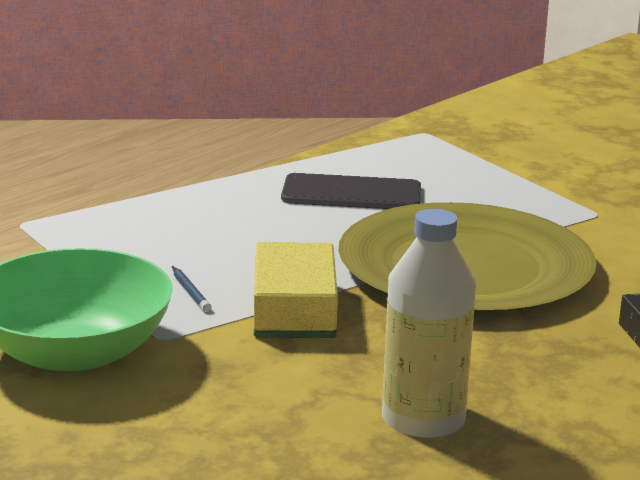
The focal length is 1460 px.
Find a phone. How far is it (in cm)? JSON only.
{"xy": [350, 191], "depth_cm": 149.9}
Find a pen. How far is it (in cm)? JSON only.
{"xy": [191, 289], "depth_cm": 128.4}
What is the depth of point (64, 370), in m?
1.146
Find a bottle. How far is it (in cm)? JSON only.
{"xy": [429, 332], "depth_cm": 105.1}
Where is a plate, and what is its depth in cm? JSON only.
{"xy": [490, 246], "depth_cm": 139.3}
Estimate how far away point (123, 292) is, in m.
1.238
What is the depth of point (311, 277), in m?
1.235
